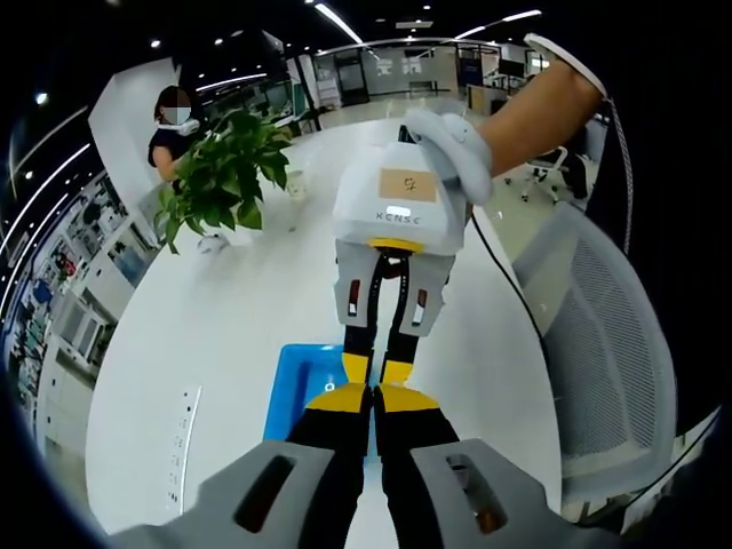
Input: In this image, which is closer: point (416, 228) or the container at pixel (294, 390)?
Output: point (416, 228)
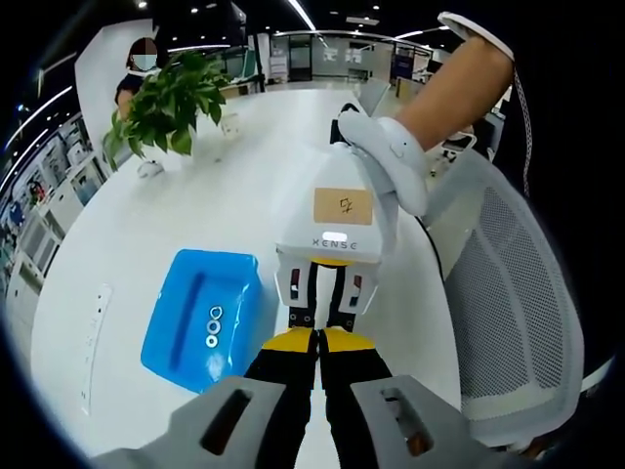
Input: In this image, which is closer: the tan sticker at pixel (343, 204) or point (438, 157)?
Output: tan sticker at pixel (343, 204)
